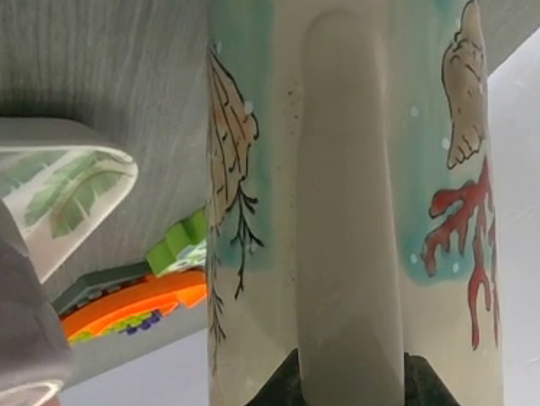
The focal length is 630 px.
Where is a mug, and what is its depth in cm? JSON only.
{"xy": [349, 202], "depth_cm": 12.2}
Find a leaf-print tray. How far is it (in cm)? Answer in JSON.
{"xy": [64, 176], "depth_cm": 26.9}
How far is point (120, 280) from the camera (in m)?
0.446
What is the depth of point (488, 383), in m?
0.171
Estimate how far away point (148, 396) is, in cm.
89.7
